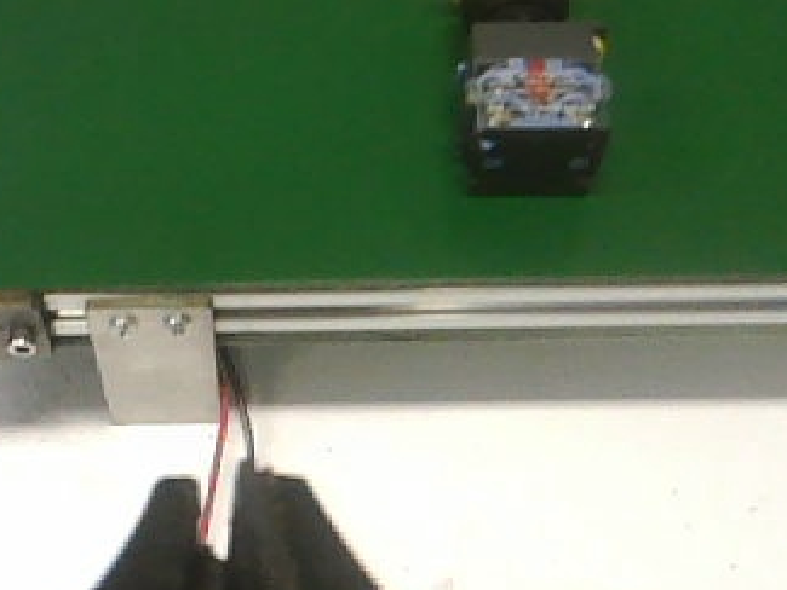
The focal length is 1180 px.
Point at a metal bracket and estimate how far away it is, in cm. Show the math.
Pixel: (151, 344)
Edges: (98, 359), (214, 359)
Apparent size = 214 - 98 = 116 px
True size ~ 3.2 cm
Depth = focal length * true size / apparent size = 1180 * 3.2 / 116 = 32.6 cm
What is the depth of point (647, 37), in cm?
34.9
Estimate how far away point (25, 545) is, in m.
0.34
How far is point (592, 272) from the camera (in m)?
0.31
